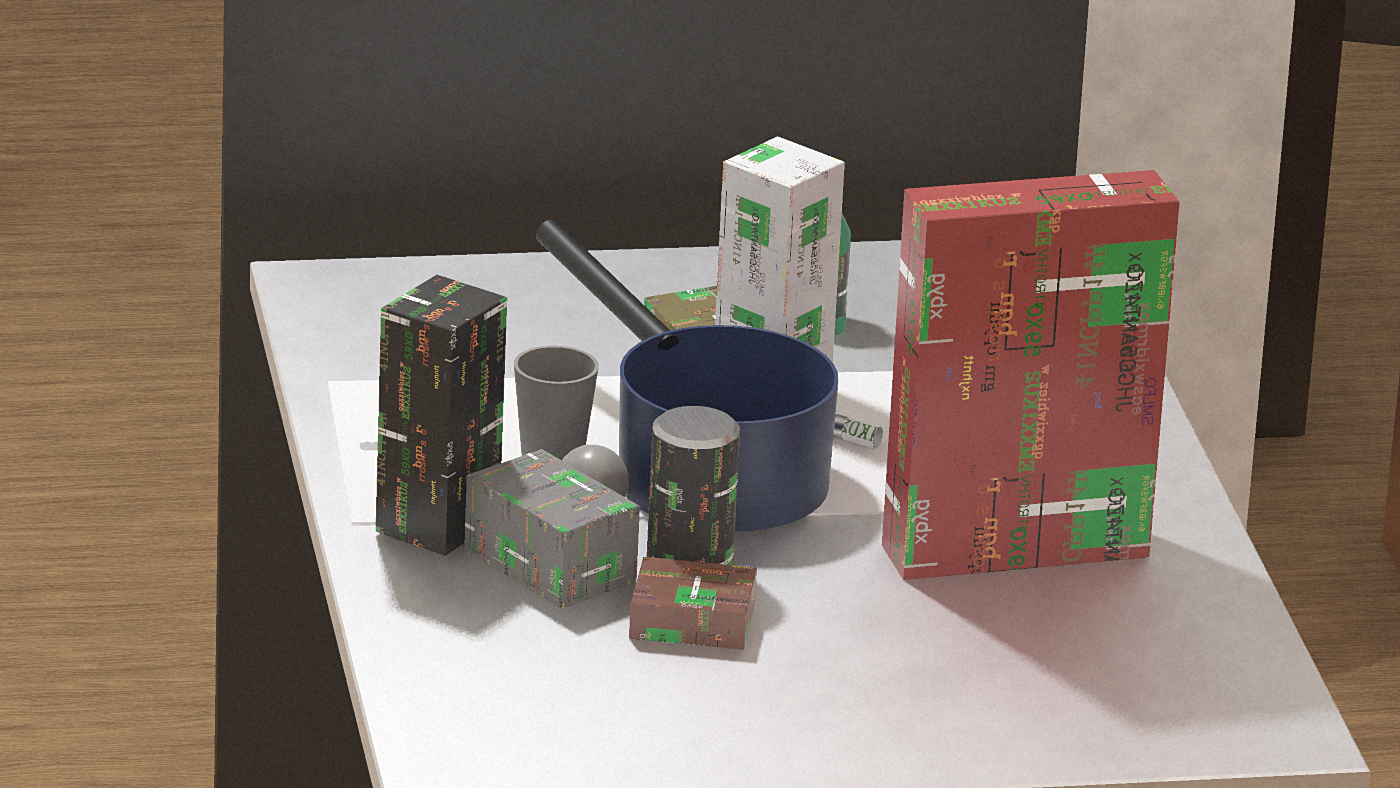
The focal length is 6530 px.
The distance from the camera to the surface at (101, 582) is 657 centimeters.
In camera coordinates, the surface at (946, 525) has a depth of 496 centimeters.
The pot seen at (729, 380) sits 515 centimeters from the camera.
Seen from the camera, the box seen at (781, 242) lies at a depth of 514 centimeters.
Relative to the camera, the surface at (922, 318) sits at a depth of 488 centimeters.
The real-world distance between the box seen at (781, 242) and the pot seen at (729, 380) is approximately 12 centimeters.
